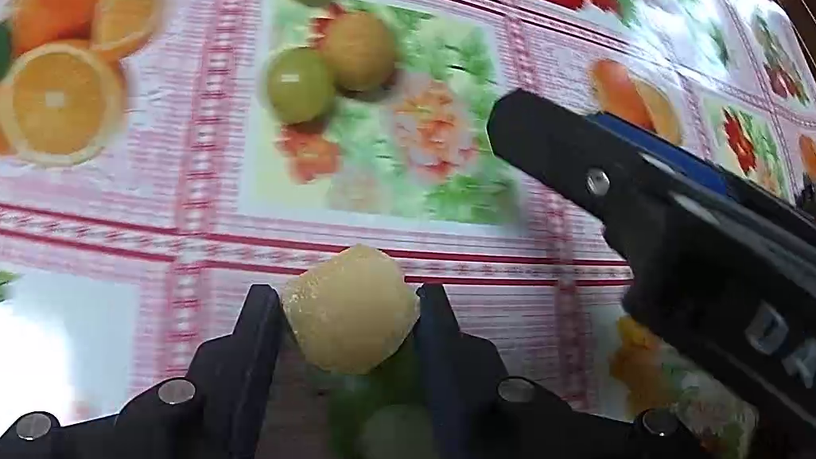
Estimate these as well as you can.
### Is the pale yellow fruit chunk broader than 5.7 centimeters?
no

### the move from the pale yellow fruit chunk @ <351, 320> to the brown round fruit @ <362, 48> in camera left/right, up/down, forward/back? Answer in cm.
right by 0.4 centimeters, up by 7.4 centimeters, forward by 3.8 centimeters

